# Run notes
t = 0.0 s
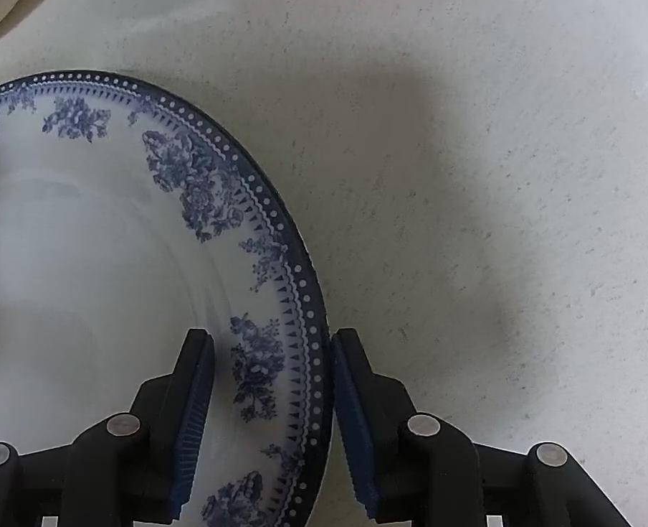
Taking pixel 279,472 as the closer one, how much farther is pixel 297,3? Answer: About 6.6 cm.
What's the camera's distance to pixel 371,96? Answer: About 17.0 cm.
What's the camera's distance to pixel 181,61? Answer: About 17.1 cm.
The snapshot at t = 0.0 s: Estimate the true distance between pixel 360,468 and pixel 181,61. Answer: About 17.1 cm.
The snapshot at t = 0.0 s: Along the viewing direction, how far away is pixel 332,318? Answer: About 15.2 cm.
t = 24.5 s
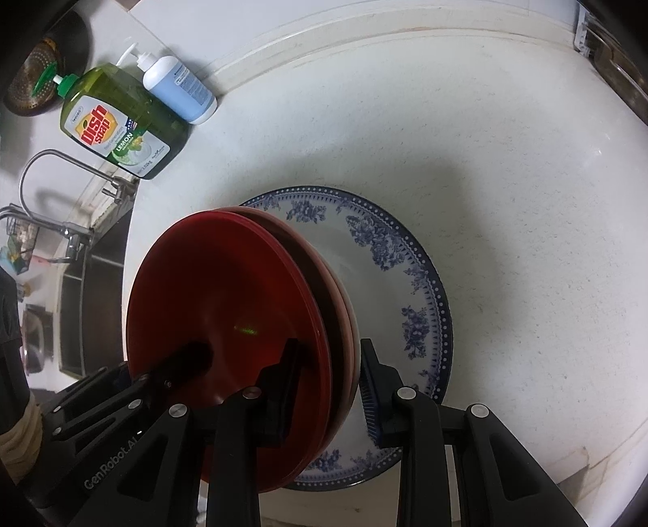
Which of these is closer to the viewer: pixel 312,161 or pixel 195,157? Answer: Pixel 312,161.
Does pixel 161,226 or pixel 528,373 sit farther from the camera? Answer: Pixel 161,226.
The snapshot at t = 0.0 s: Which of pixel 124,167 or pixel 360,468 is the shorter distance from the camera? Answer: Pixel 360,468.
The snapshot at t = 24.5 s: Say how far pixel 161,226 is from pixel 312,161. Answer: About 21.1 cm.
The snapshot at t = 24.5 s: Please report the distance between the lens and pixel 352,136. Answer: About 19.6 cm.
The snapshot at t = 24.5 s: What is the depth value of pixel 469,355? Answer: About 13.7 cm.
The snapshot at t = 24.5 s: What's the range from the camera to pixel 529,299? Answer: About 12.9 cm.
